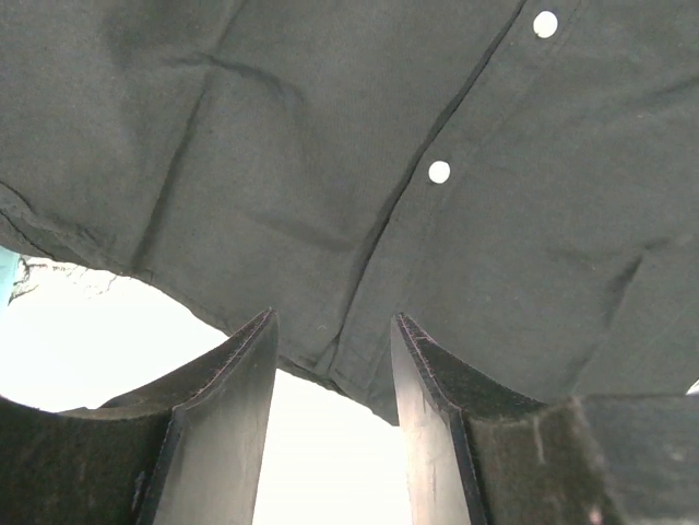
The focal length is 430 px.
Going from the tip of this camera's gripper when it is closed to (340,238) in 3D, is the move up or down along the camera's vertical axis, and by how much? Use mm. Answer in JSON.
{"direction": "up", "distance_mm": 35}

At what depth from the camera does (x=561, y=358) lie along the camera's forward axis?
273 mm

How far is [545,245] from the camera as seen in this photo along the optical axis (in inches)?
9.87

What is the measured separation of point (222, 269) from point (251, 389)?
5.89 inches

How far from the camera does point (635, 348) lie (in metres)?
0.273

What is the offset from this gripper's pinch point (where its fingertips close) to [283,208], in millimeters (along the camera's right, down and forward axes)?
(-32, -51, 86)

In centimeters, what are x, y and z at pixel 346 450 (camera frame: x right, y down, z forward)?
(-0.4, 12.2, 28.6)

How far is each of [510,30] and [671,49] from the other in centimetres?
8.8

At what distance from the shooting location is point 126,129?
18.5 cm

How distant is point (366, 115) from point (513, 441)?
208 mm

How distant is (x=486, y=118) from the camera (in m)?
0.229

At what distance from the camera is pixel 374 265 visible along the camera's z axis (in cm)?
24.9

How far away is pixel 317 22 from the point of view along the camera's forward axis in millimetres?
211

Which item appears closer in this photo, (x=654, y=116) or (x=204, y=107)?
(x=204, y=107)

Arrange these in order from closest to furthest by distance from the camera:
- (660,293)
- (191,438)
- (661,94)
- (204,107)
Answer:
(191,438)
(204,107)
(661,94)
(660,293)

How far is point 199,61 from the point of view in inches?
7.81

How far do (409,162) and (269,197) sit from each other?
0.079m

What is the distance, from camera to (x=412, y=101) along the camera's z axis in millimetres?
225

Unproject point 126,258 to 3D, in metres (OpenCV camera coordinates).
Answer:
(-0.114, -0.005, 0.215)

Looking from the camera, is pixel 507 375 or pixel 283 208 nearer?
pixel 283 208

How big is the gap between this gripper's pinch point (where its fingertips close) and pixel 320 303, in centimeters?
10.5

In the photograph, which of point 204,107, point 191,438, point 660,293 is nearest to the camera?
point 191,438

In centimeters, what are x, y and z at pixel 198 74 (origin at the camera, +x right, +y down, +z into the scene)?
(-7.3, -9.1, 20.0)

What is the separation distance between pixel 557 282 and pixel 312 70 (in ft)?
0.610

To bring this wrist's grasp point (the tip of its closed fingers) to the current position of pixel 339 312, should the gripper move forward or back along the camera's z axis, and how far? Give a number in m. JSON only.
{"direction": "forward", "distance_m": 0.107}

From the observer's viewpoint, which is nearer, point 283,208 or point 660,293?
point 283,208

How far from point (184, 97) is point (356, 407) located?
0.203 metres
